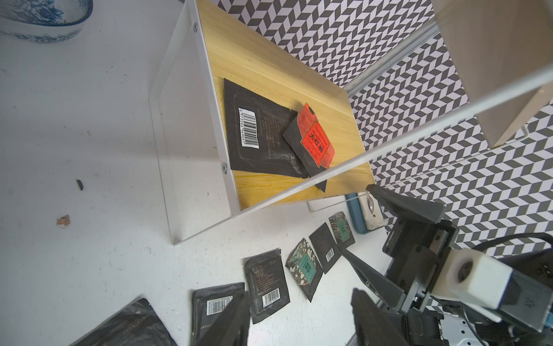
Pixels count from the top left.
(1) which way in the cam pic up or down so the jaws face the blue-and-white patterned bowl seen at [58, 20]
a: down
b: up
Solution: b
(2) need to line the fingers up with the blue-and-white patterned bowl seen at [58, 20], which way, left or right?
a: left
b: right
Solution: a
(3) By how much should the gripper move forward to bring its tips level with the blue-and-white patterned bowl seen at [58, 20]?
a: 12 inches
b: 7 inches
Solution: b
